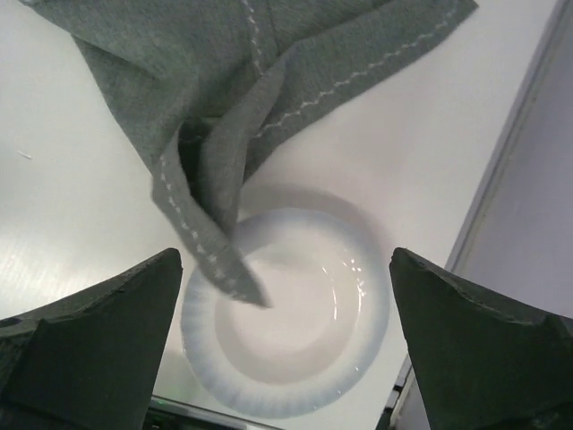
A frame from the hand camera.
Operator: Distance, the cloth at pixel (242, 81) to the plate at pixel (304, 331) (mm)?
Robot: 265 millimeters.
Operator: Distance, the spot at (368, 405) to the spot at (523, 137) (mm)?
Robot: 397 millimeters.
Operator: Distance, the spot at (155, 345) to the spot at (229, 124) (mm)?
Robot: 228 millimeters.
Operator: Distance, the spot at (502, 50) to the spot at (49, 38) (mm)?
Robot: 480 millimeters.
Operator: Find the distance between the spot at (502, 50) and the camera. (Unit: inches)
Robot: 16.3 inches.
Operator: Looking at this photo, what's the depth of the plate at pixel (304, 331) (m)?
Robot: 0.372 meters.
